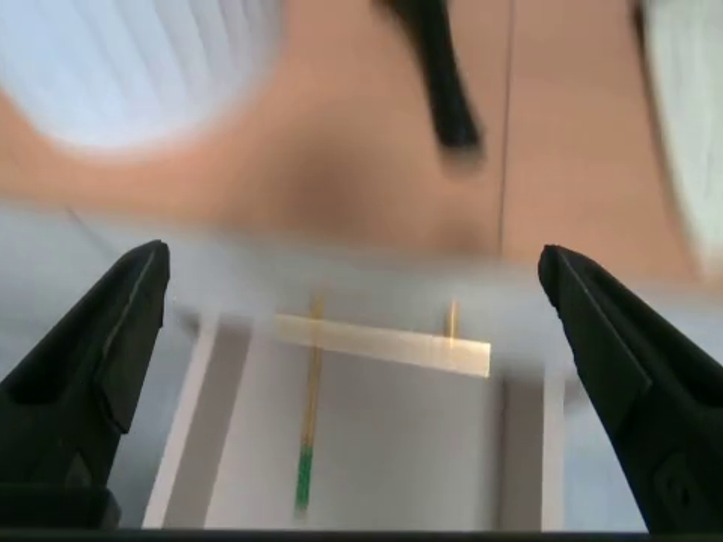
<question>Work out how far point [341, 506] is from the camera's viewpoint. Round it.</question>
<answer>Roughly 55 cm.</answer>
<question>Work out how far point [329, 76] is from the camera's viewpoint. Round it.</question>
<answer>Roughly 25 cm.</answer>
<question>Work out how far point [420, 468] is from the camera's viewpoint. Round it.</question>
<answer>Roughly 56 cm.</answer>
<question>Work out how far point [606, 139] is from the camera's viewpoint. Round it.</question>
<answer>Roughly 23 cm.</answer>
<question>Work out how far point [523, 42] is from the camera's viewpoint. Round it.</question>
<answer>Roughly 26 cm.</answer>
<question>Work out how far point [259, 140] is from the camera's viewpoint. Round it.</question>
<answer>Roughly 23 cm.</answer>
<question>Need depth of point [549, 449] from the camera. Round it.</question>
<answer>Roughly 44 cm.</answer>
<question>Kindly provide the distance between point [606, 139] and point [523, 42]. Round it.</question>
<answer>Roughly 7 cm.</answer>
